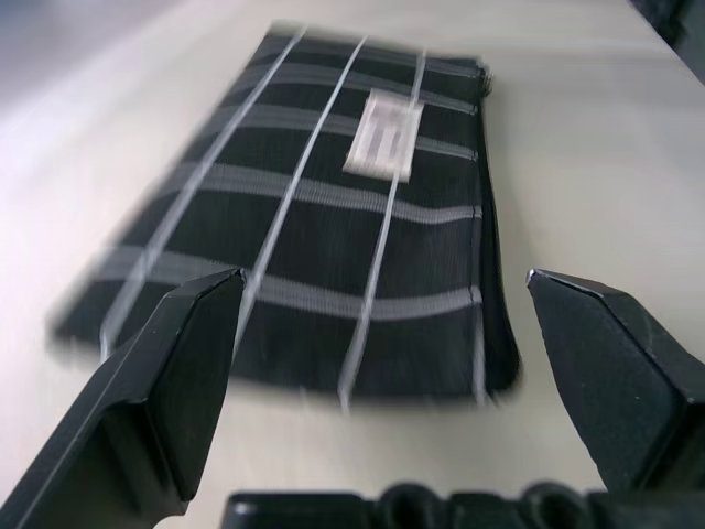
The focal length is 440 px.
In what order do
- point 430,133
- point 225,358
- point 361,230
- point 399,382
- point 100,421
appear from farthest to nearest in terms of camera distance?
1. point 430,133
2. point 361,230
3. point 399,382
4. point 225,358
5. point 100,421

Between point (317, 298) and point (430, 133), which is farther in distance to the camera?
point (430, 133)

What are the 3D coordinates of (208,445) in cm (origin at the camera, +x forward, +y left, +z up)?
(8.0, 2.6, -3.3)

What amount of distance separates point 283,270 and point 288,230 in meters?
0.02

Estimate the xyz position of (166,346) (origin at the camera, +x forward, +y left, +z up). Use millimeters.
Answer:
(66, 28, -12)

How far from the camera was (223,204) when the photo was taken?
0.17 meters

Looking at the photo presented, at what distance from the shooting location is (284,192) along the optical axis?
0.595ft

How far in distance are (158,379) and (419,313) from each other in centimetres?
10.5

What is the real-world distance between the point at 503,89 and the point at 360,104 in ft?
0.40

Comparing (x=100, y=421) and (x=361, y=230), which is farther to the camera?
(x=361, y=230)

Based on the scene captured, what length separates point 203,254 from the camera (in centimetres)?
16.0

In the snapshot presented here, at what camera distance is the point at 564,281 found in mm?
90

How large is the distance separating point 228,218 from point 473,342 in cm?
10.2

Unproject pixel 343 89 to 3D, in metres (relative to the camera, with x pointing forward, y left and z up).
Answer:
(0.240, 0.004, 0.098)

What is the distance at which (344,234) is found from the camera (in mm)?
172

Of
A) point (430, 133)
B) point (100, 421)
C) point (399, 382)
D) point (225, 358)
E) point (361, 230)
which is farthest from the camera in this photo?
point (430, 133)

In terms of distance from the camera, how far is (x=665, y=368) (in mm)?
62

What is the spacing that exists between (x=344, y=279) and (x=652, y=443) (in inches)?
4.26

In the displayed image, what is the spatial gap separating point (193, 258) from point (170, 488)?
10.3 centimetres

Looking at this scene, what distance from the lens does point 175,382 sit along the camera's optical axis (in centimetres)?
6.5

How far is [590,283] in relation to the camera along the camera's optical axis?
8.6 cm

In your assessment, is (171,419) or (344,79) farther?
(344,79)

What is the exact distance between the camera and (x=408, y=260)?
6.62 inches
